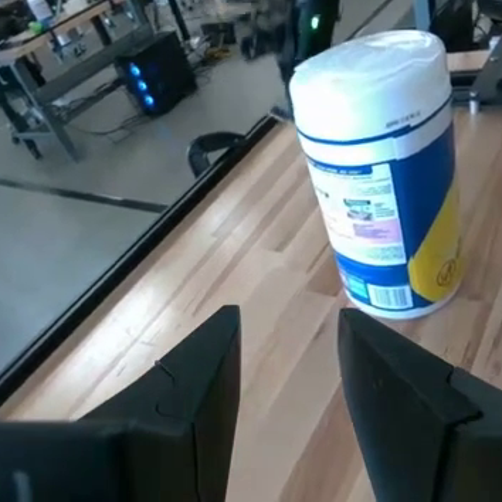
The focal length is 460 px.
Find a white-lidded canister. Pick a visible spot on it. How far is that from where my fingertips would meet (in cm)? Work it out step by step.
Where the fingertips would meet: at (297, 332), depth ≈ 11.0 cm
White-lidded canister: at (386, 176), depth ≈ 30.4 cm
Forward = object depth - fingertip depth = 30.4 - 11.0 = 19.4 cm
Right of the fingertips ≈ 7.7 cm
Down from the fingertips ≈ -6.9 cm
Total distance = √(forward² + right² + down²) = √(19.4² + 7.7² + (-6.9)²) = 22.0 cm
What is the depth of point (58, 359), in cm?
52.1
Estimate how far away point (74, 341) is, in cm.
53.6
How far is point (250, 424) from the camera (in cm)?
38.9
